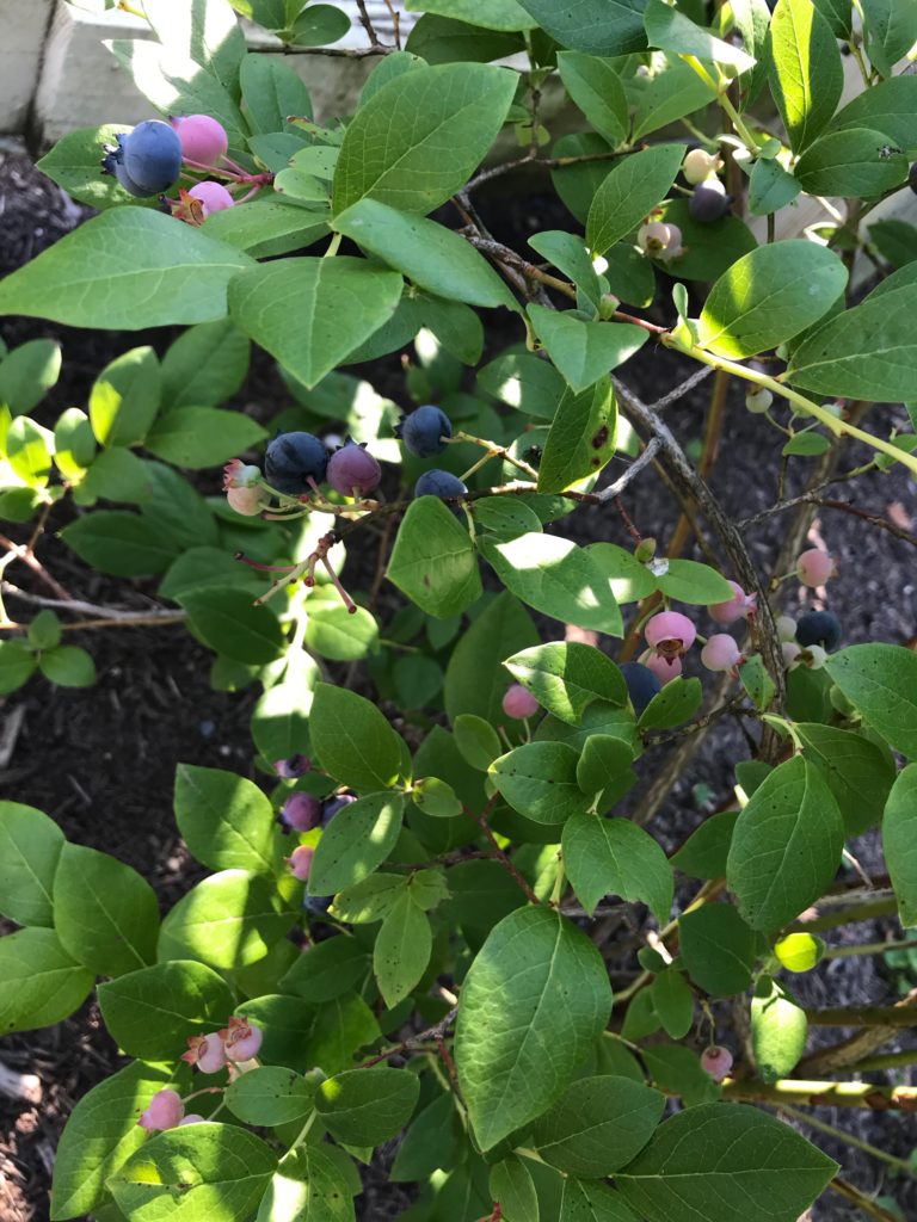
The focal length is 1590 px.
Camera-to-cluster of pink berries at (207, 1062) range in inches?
About 16in.
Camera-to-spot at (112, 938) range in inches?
About 17in.
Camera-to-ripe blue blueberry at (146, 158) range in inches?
About 13in.
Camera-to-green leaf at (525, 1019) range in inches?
About 13in.
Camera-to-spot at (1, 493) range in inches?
About 20in.
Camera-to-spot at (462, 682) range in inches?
About 18in.
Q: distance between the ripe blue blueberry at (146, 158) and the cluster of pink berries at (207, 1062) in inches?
About 9in.
